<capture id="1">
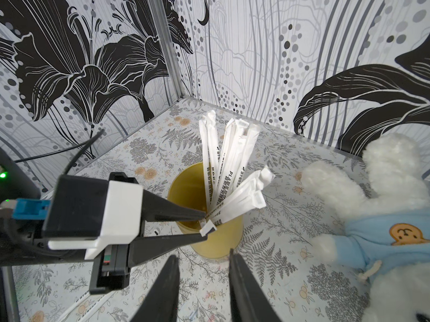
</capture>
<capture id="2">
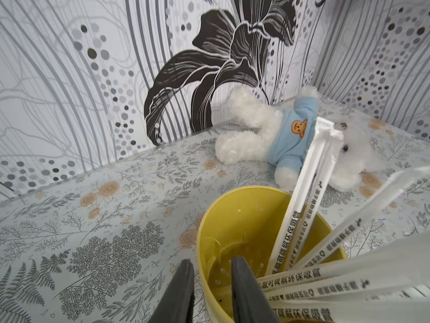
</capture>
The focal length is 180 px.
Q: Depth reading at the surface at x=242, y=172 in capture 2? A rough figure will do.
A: 0.41 m or so.
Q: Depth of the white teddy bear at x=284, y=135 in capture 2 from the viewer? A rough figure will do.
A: About 0.38 m.
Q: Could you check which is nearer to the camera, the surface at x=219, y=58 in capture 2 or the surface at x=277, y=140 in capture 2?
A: Pretty sure it's the surface at x=277, y=140 in capture 2.
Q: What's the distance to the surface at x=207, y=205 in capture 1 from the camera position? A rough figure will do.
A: About 0.32 m from the camera.
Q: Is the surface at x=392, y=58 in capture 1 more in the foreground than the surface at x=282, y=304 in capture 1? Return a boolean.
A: False
